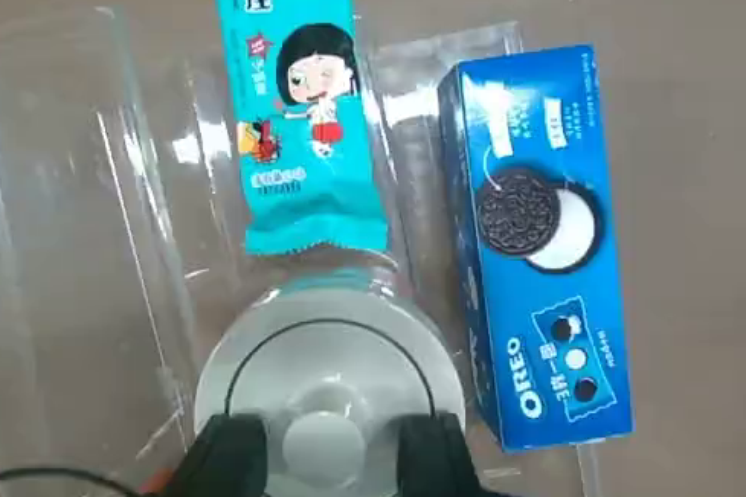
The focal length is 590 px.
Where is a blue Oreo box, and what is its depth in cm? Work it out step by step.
Pixel: (517, 115)
Endpoints: (514, 56), (557, 444)
Size in the image = √((557 - 514)² + (444 - 56)²) = 390 px
Real size ≈ 17.3 cm
Depth = focal length · real size / size in the image = 590 · 17.3 / 390 = 26.2 cm
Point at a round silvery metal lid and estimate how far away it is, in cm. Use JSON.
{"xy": [331, 363], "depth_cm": 16.4}
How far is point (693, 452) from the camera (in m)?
0.361
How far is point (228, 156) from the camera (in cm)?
33.3
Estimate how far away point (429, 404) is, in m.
0.170
